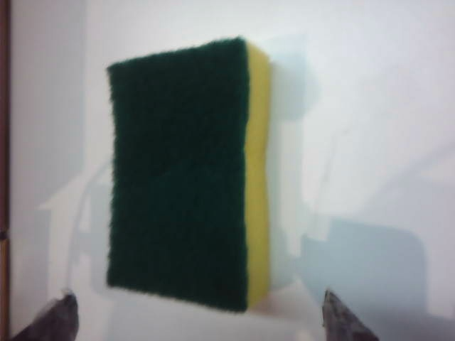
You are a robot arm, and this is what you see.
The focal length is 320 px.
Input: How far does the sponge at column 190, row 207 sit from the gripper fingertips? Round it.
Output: 5 cm
